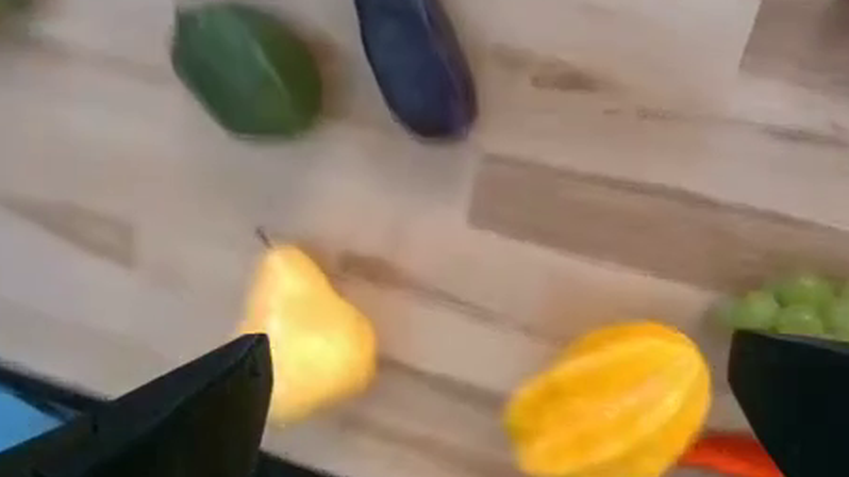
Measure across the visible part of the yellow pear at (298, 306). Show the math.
True size ≈ 8.6 cm
Opposite edges: (277, 245), (331, 402)
Size in pixels = √((331 − 277)² + (402 − 245)²) = 166 px
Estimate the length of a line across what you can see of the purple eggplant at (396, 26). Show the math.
True size ≈ 3.7 cm
Opposite edges: (362, 40), (443, 8)
Size in pixels = √((443 − 362)² + (40 − 8)²) = 87 px
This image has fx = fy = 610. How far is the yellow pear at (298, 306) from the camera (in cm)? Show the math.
Distance from the camera = focal length × true size ÷ size in pixels = 610 × 8.6 ÷ 166 = 31.6 cm
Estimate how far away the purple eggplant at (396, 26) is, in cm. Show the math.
Distance from the camera = focal length × true size ÷ size in pixels = 610 × 3.7 ÷ 87 = 25.9 cm
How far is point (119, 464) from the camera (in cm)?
6.3
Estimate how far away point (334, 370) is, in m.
0.292
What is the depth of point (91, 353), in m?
0.398
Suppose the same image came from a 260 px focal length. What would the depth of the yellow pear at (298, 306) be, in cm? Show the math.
Distance from the camera = focal length × true size ÷ size in pixels = 260 × 8.6 ÷ 166 = 13.5 cm
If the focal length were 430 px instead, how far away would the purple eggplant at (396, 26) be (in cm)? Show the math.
Distance from the camera = focal length × true size ÷ size in pixels = 430 × 3.7 ÷ 87 = 18.3 cm
